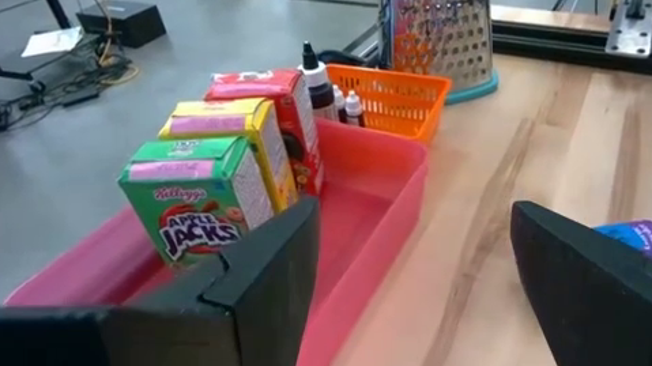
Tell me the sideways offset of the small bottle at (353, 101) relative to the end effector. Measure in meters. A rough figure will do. Around 0.04 meters to the left.
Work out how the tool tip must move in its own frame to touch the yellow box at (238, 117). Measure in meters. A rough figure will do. Shift 0.11 meters to the left, 0.03 meters down and 0.19 meters forward.
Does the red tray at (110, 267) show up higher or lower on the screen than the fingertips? In the image, the red tray at (110, 267) appears lower than the fingertips.
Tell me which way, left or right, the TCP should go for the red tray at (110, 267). left
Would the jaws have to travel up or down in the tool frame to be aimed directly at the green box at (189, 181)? To aim directly at the green box at (189, 181), the end effector must shift, in its own frame, down.
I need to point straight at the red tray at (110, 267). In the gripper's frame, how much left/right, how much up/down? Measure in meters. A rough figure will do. The sideways and vertical offset from the gripper's axis to the red tray at (110, 267) is 0.21 meters to the left and 0.15 meters down.
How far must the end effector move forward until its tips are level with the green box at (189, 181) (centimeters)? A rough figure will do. 14 centimeters ahead.
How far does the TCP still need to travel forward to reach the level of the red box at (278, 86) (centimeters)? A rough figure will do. I'd say 24 centimeters.
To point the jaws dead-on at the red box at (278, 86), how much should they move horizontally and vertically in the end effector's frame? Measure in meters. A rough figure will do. The in-plane displacement from the gripper axis to the red box at (278, 86) amounts to 0.09 meters to the left and 0.02 meters down.
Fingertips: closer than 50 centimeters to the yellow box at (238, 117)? yes
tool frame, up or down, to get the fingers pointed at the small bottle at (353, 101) It's down.
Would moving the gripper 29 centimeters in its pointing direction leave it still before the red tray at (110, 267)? no
